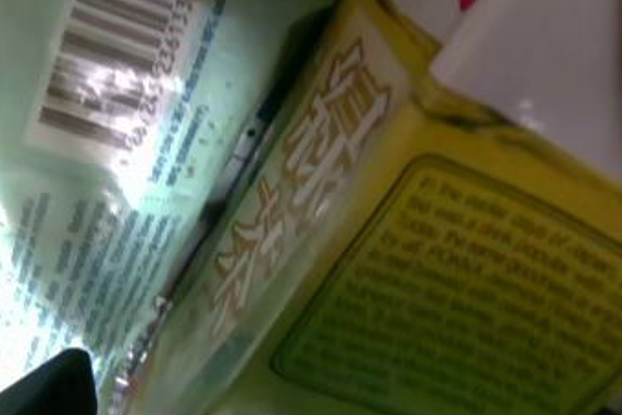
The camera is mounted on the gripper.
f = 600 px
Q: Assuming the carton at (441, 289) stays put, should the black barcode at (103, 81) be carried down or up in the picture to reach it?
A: Down.
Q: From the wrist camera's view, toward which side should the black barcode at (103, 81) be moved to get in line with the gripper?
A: Right.
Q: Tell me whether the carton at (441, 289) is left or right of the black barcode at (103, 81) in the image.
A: Right.
